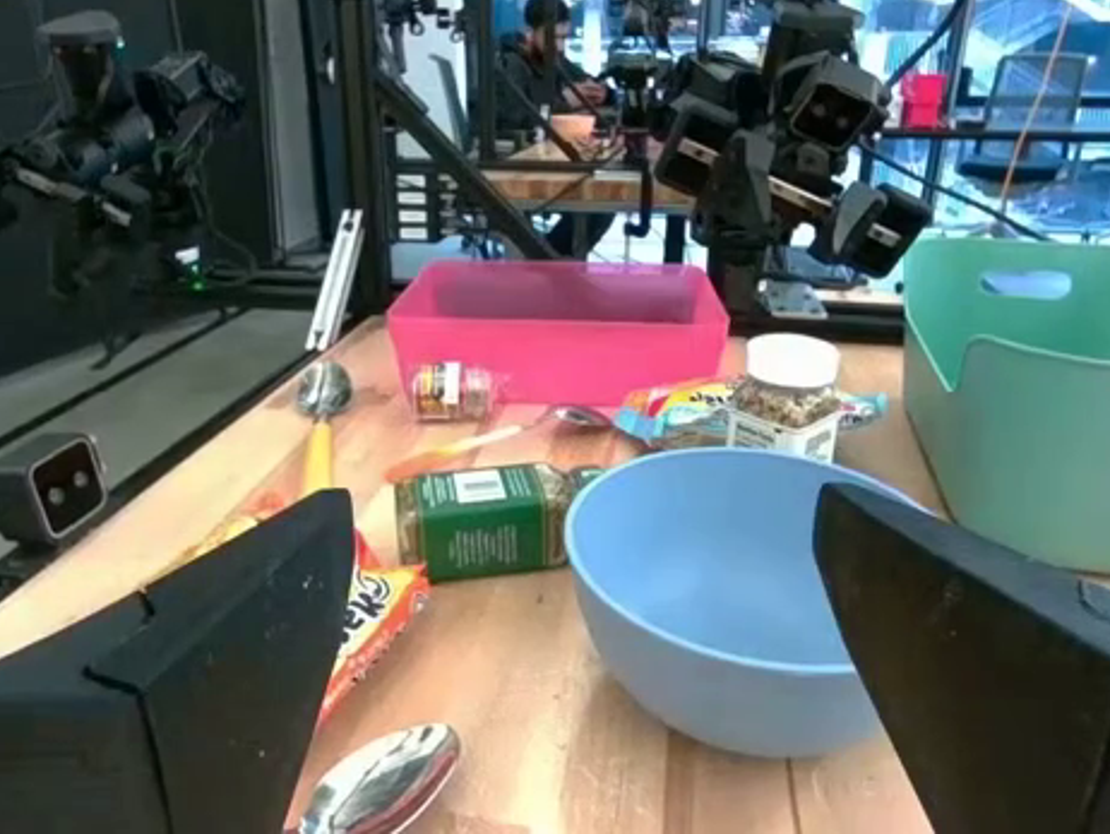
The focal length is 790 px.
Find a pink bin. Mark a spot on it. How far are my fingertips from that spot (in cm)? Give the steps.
Where the fingertips would meet: pixel (605, 531), depth ~ 10.9 cm
Pink bin: pixel (589, 332), depth ~ 55.3 cm
Ahead = object depth - fingertip depth = 55.3 - 10.9 = 44.4 cm
Right of the fingertips ~ 3.2 cm
Down from the fingertips ~ -6.4 cm
Straight-line distance = sqrt(ahead**2 + right**2 + down**2) = sqrt(44.4**2 + 3.2**2 + (-6.4)**2) = 45.0 cm
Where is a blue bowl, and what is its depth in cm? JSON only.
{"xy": [707, 609], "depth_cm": 35.5}
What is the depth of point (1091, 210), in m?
4.417
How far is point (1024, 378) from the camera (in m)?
0.362
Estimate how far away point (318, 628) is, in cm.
9.1
